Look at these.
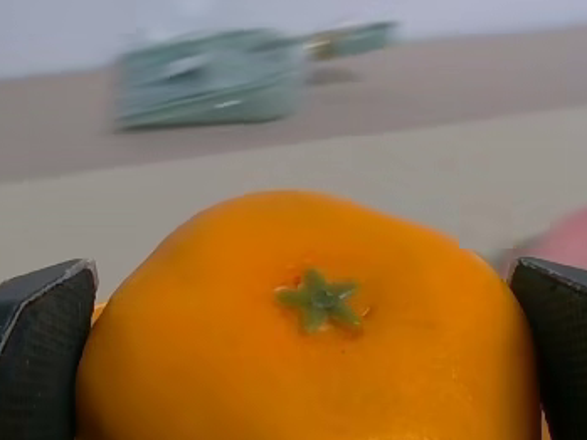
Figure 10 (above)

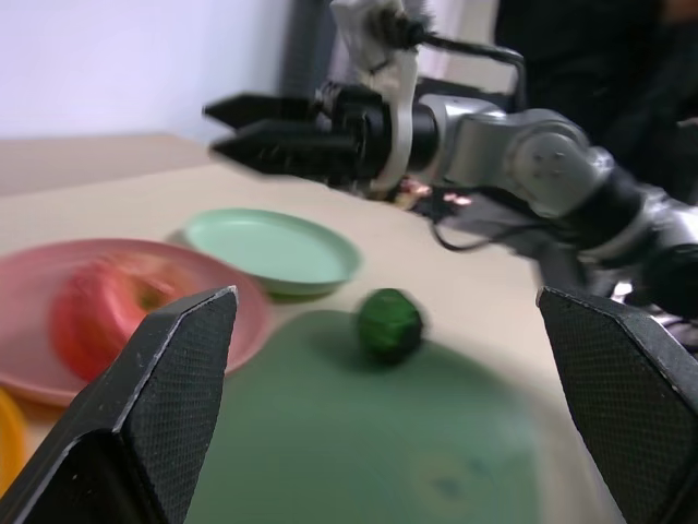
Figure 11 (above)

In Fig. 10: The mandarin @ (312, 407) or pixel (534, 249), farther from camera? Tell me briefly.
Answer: Pixel (534, 249) is farther.
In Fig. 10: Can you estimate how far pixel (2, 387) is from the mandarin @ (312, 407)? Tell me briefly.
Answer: Just about 33 mm.
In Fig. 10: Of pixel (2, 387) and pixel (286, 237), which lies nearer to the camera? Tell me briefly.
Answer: Pretty sure it's pixel (2, 387).
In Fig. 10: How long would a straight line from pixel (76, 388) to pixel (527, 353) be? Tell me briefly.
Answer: It's about 60 mm.
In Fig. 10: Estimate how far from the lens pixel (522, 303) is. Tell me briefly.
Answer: 99 mm from the camera.
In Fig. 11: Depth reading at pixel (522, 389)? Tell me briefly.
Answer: Depth: 359 mm.
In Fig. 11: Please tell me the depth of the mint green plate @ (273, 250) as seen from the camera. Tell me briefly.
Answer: The mint green plate @ (273, 250) sits about 489 mm away.
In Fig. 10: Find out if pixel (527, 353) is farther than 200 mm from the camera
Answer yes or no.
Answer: no
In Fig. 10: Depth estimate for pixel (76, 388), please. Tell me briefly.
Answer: I'd estimate 83 mm.
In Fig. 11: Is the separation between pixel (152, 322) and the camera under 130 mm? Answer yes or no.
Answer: yes
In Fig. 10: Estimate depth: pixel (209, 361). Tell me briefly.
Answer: I'd say 76 mm.
